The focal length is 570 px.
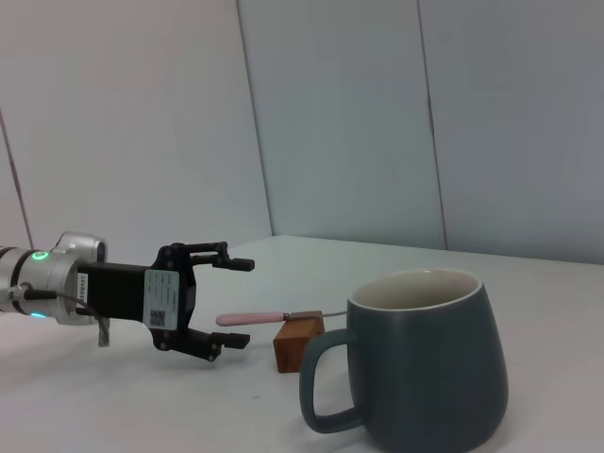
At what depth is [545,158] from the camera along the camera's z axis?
65.3 cm

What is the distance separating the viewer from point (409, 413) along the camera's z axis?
1.074ft

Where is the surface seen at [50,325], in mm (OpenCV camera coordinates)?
(-331, 125, 741)

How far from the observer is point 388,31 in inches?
30.59

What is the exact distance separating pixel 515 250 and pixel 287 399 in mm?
405

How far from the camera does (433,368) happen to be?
1.052 ft

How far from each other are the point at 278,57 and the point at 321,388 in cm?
66.5

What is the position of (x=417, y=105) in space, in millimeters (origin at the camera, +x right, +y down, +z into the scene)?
(147, -165, 771)

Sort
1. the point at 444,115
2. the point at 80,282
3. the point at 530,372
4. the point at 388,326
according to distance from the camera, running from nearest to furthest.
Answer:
the point at 388,326, the point at 530,372, the point at 80,282, the point at 444,115

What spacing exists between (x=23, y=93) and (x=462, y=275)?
0.710 m

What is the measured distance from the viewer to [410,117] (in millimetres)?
785

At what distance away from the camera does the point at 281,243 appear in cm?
102.8

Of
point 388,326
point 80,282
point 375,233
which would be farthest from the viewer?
point 375,233

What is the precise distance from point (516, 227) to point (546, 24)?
23.5 cm

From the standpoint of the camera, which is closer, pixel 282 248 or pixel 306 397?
pixel 306 397

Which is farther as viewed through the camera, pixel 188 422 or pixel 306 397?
pixel 188 422

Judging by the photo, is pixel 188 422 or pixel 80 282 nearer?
pixel 188 422

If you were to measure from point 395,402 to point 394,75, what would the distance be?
555 millimetres

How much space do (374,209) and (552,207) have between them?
28.4 cm

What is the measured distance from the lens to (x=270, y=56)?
97.6 centimetres

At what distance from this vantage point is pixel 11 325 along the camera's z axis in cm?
77.0

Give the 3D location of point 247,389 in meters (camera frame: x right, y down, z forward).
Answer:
(-0.049, 0.130, 0.463)

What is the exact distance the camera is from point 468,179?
0.739m
